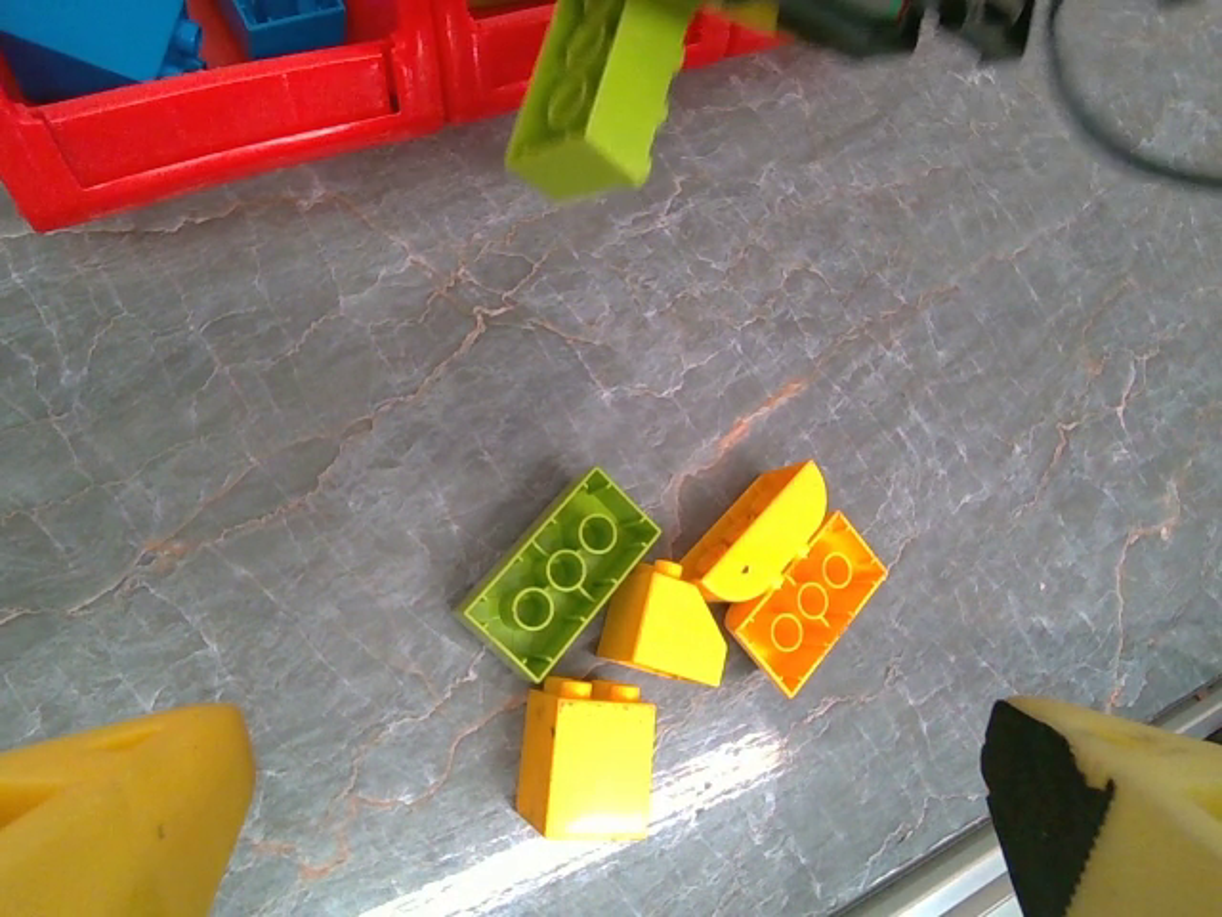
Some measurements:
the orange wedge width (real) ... 3.7 cm
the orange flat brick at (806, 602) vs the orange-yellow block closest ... the orange-yellow block
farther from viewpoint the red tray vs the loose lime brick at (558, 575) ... the loose lime brick
